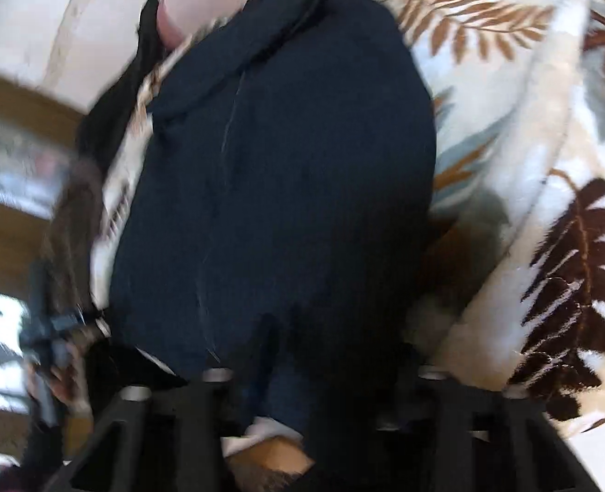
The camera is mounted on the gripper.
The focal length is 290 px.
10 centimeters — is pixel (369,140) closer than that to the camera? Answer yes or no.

No

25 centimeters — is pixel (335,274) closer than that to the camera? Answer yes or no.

Yes

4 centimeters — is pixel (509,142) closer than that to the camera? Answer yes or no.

No

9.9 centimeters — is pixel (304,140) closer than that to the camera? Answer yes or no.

No

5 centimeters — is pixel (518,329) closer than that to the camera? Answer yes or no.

No

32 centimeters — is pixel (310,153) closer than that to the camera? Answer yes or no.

Yes

